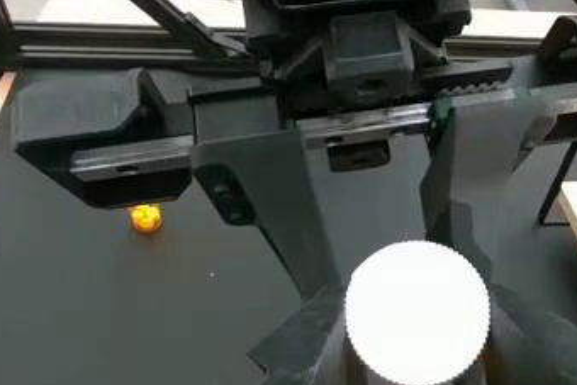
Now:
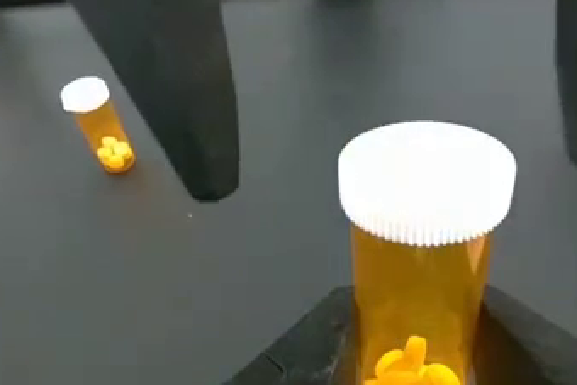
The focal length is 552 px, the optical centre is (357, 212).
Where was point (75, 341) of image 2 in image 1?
[113, 377]
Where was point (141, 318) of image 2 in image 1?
[169, 359]
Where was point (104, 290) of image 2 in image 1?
[136, 335]
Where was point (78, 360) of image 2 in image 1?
out of view
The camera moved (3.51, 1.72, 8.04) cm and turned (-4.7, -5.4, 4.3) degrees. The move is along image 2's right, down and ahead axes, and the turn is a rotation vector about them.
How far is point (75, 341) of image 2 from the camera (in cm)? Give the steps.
Same point in image 1: (113, 377)
Lens distortion: small
Corrected for the turn = (113, 377) rotated by (4.7, 5.4, -4.3) degrees = (188, 339)
Disparity in x = 188 − 75 = 113 px
Pixels from centre = 188 − 357 = -169 px
Depth = (focal length × move right − pixels from centre × move ahead) / disparity = (552 × 3.51 − (-169) × 8.04) / 113 = (1937.52 − (-1358.76)) / 113 = 3296.28 / 113 = 29.2 cm
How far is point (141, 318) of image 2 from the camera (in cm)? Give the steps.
Same point in image 1: (169, 359)
Lens distortion: small
Corrected for the turn = (169, 359) rotated by (4.7, 5.4, -4.3) degrees = (238, 319)
Disparity in x = 238 − 141 = 97 px
Pixels from centre = 238 − 357 = -119 px
Depth = (focal length × move right − pixels from centre × move ahead) / disparity = (552 × 3.51 − (-119) × 8.04) / 97 = (1937.52 − (-956.76)) / 97 = 2894.28 / 97 = 29.8 cm
